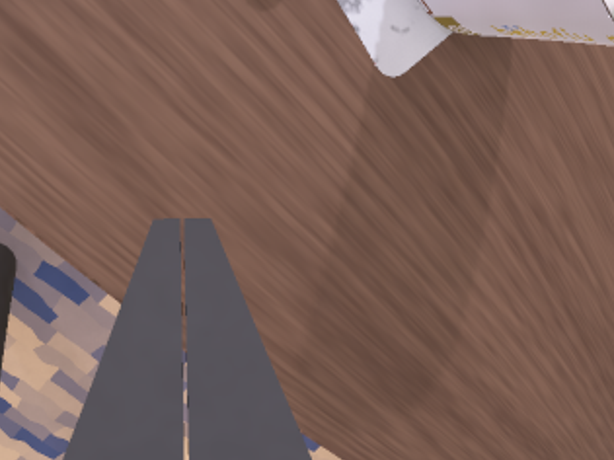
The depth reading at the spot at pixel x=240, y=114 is 22.8 cm.
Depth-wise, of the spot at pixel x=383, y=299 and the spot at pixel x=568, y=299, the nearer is the spot at pixel x=383, y=299.
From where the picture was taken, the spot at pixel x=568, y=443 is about 41.5 cm away.
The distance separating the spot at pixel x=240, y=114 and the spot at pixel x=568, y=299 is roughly 24.7 cm.
